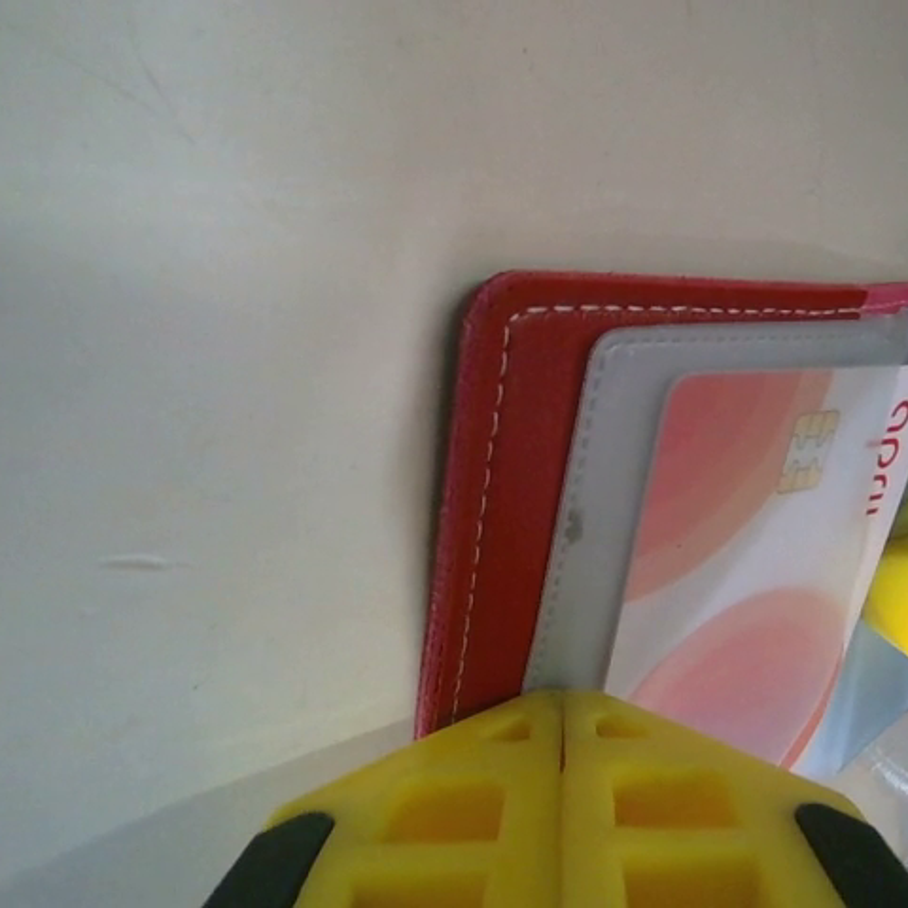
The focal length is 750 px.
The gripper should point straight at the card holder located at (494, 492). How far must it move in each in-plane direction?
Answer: 0.7 centimetres to the left and 3.7 centimetres up, then it's aligned.
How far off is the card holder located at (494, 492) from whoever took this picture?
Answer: It's roughly 7.3 centimetres from the lens.
